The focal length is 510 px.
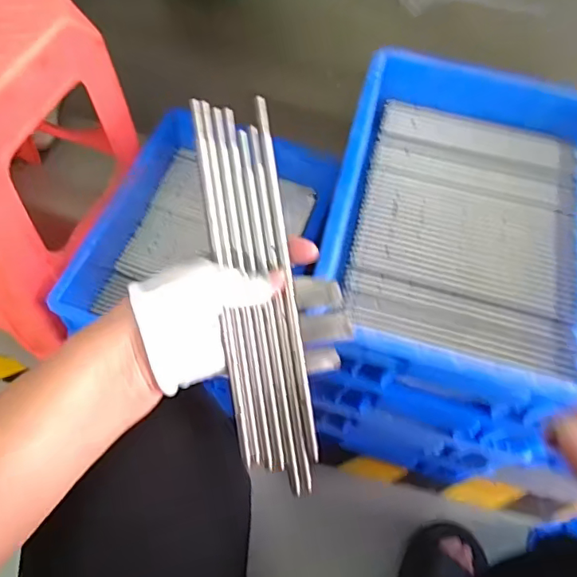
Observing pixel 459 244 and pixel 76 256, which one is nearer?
pixel 459 244

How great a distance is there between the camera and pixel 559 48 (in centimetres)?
134.0

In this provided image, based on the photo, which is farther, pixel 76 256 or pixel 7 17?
pixel 76 256

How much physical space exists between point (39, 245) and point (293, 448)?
476 millimetres

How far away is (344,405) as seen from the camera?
63.7 cm

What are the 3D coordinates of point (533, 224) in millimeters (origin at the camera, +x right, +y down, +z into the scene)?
(287, -76, 623)

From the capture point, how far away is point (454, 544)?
0.712 m

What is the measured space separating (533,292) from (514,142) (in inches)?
8.23

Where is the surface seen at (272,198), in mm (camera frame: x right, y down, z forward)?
(-12, -63, 360)

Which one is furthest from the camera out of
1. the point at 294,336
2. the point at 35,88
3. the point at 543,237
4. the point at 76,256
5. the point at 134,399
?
the point at 76,256

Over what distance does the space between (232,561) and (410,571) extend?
1.226 feet

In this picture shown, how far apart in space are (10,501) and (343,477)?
578mm

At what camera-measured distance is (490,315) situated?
57.1 cm

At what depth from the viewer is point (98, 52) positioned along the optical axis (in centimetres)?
64.3

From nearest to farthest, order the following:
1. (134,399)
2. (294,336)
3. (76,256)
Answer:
1. (134,399)
2. (294,336)
3. (76,256)

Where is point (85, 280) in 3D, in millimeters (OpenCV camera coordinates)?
(-294, -12, 725)

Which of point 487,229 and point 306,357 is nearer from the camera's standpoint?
point 306,357

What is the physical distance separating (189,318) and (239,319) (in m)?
0.039

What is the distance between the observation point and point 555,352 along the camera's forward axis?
552mm

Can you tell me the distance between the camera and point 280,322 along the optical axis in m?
0.356

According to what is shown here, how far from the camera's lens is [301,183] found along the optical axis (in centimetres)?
85.1

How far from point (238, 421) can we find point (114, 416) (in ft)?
0.271

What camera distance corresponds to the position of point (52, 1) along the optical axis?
22.54 inches
